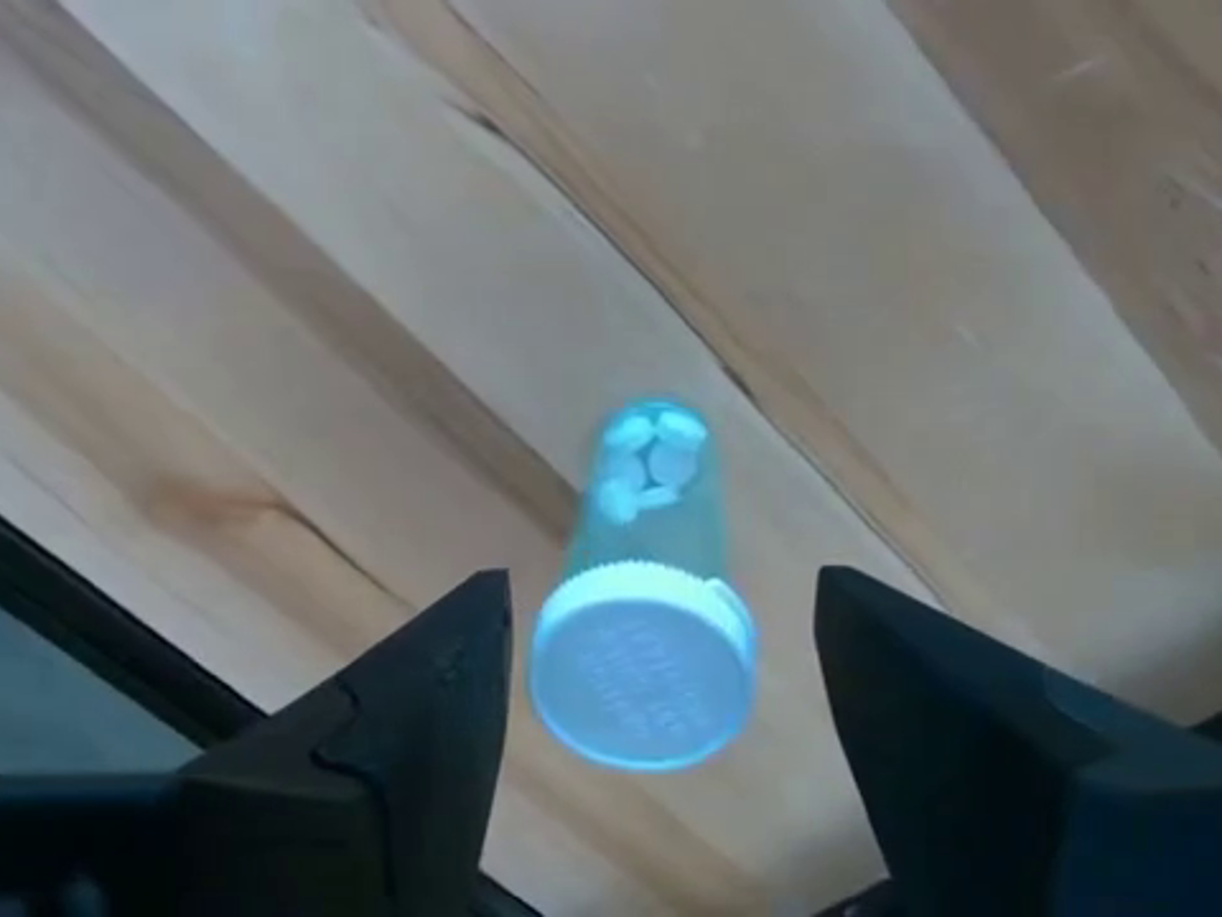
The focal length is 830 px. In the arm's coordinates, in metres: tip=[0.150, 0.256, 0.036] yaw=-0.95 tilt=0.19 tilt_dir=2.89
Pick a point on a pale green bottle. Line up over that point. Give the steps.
Pale green bottle: at (647, 599)
Going straight down, the gripper lands at: (679, 599)
Offset right in the image ≈ -0.003 m
Offset up in the image ≈ 0.011 m
Image right, in the arm's axes = (cos(yaw), sin(yaw)) = (cos(-0.95), sin(-0.95)) = (0.582, -0.813)
Image up, in the arm's axes = (-sin(yaw), cos(yaw)) = (0.813, 0.582)
Move = offset right * image right + offset up * image up = -0.003 * (0.582, -0.813) + 0.011 * (0.813, 0.582) = (0.007, 0.009) m
Goal = tip + move = (0.150, 0.256) + (0.007, 0.009) = (0.157, 0.265) m
Distance to move = sqrt(0.007^2 + 0.009^2) = 0.011 m
Already lined up (within 0.02 m)? 0.011 < 0.02, so yes
